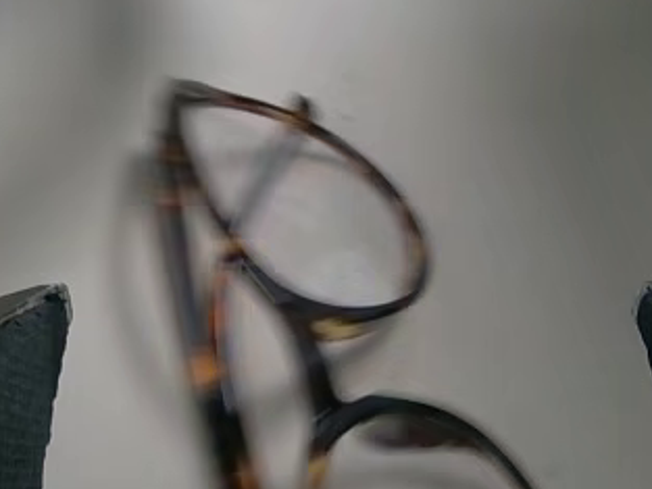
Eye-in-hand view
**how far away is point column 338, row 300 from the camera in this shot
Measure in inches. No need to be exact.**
6in

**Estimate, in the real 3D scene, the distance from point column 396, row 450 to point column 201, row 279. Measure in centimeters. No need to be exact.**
5cm

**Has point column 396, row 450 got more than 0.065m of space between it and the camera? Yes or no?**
yes

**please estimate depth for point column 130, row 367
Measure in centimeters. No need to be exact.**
14cm

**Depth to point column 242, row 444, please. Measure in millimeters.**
137mm

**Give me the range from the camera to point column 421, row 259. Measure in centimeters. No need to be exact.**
16cm

